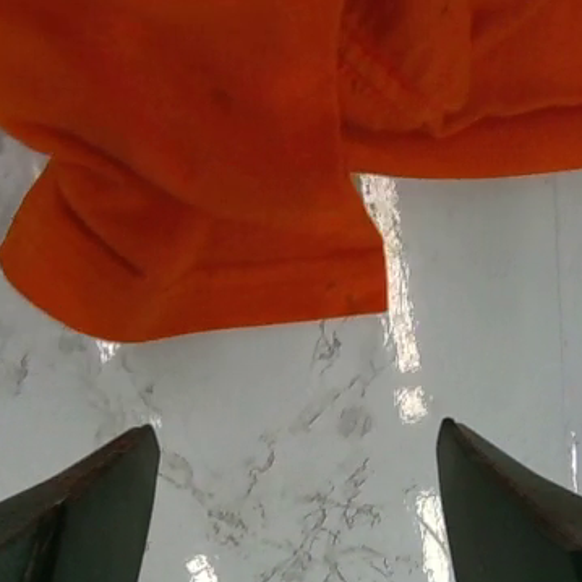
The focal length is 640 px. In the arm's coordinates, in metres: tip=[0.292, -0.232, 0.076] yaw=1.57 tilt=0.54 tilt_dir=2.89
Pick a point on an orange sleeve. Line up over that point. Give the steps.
Orange sleeve: at (192, 206)
Spot straight below the gripper: (266, 351)
Error right in the image ≈ -0.021 m
Error up in the image ≈ 0.050 m
Image right, in the arm's axes = (cos(yaw), sin(yaw)) = (cos(1.57), sin(1.57)) = (0.001, 1.000)
Image up, in the arm's axes = (-sin(yaw), cos(yaw)) = (-1.000, 0.001)
Move = error right × image right + error up × image up = -0.021 × (0.001, 1.000) + 0.050 × (-1.000, 0.001) = (-0.050, -0.021) m
Goal = tip + move = (0.292, -0.232) + (-0.050, -0.021) = (0.242, -0.253) m
Length of the move = √((-0.050)² + (-0.021)²) = 0.054 m
Lined up before moving (within 0.02 m)? 0.054 ≥ 0.02, so no
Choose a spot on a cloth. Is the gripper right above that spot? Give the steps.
Cloth: at (206, 107)
Spot straight below the gripper: (266, 351)
Error right in the image ≈ -0.016 m
Error up in the image ≈ 0.075 m
Image right, in the arm's axes = (cos(yaw), sin(yaw)) = (cos(1.57), sin(1.57)) = (0.001, 1.000)
Image up, in the arm's axes = (-sin(yaw), cos(yaw)) = (-1.000, 0.001)
Move = error right × image right + error up × image up = -0.016 × (0.001, 1.000) + 0.075 × (-1.000, 0.001) = (-0.075, -0.016) m
Goal = tip + move = (0.292, -0.232) + (-0.075, -0.016) = (0.217, -0.248) m
Length of the move = √((-0.075)² + (-0.016)²) = 0.077 m
Lined up (within 0.02 m)? 0.077 ≥ 0.02, so no
